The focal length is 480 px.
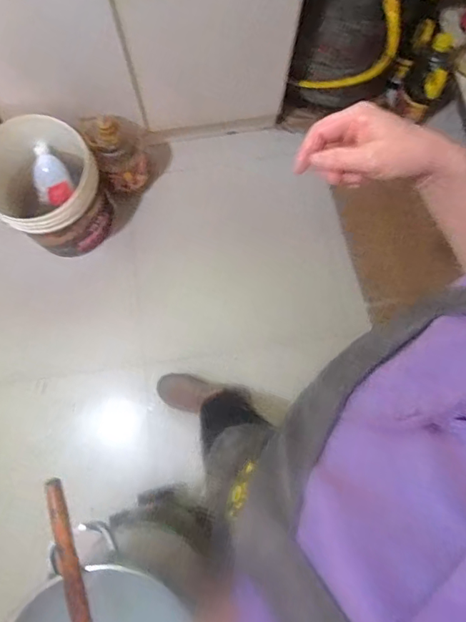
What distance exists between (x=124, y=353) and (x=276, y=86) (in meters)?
0.88

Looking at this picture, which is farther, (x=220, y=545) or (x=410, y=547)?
(x=220, y=545)

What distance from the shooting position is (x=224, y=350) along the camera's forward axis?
1413 mm

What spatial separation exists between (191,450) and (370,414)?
1.15m

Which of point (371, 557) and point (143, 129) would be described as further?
point (143, 129)

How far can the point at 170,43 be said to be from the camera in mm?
1116

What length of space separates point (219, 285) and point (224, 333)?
0.495 ft

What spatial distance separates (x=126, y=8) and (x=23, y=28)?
0.740ft

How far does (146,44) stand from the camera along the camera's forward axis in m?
1.09

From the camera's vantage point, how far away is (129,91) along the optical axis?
49.23 inches

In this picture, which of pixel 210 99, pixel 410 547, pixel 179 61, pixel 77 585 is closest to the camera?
pixel 410 547

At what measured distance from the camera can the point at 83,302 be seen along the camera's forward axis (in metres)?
1.38

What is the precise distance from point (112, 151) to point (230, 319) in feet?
1.93

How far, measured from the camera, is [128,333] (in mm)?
1394

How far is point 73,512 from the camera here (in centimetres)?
136.4

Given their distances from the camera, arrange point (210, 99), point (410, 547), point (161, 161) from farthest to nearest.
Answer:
1. point (161, 161)
2. point (210, 99)
3. point (410, 547)

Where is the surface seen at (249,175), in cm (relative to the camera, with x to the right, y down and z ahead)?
(4.6, -44.0, 151.8)

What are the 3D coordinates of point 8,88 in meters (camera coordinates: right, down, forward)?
(-0.561, -0.556, 1.113)

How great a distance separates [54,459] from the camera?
139.7 centimetres

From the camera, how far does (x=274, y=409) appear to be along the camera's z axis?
4.451 ft

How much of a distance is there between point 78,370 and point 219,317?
0.44 m

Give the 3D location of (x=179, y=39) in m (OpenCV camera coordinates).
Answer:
(-0.134, -0.664, 1.106)

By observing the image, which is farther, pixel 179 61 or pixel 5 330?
pixel 5 330
